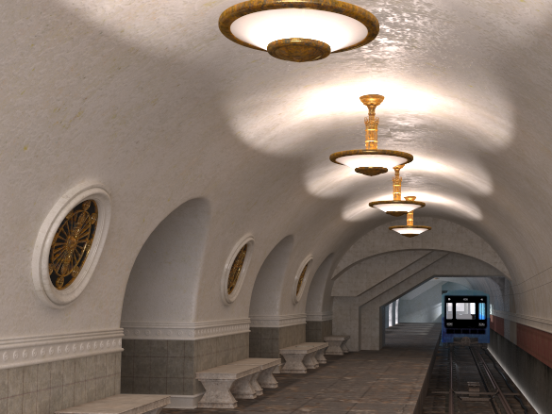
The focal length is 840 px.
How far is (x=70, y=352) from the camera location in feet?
27.1

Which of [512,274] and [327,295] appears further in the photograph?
[327,295]

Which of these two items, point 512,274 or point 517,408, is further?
point 512,274

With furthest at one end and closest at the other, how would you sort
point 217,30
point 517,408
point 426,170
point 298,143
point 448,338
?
1. point 448,338
2. point 517,408
3. point 426,170
4. point 298,143
5. point 217,30

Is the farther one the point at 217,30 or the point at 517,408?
the point at 517,408

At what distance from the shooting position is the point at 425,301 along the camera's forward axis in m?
60.9

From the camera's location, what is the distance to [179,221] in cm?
1167

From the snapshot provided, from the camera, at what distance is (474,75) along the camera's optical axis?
8179 millimetres

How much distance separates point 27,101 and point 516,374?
21.8 metres

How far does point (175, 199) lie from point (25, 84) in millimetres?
4005

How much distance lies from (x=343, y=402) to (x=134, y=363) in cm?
320

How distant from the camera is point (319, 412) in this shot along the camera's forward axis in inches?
454

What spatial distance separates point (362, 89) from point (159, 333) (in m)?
4.86

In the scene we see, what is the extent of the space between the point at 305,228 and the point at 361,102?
736cm

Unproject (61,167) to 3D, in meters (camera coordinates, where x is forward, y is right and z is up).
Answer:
(7.26, -1.79, 0.33)

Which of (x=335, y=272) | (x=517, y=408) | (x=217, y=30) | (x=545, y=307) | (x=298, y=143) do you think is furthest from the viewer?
(x=335, y=272)

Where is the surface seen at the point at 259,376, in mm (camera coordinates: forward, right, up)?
(14919, -284, -3036)

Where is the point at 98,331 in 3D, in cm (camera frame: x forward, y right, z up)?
(887, -184, -130)

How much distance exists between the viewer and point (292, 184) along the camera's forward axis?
45.0 ft

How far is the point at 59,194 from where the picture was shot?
294 inches

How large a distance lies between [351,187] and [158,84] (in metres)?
9.31

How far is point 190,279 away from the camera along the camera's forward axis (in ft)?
39.9

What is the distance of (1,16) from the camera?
5370mm
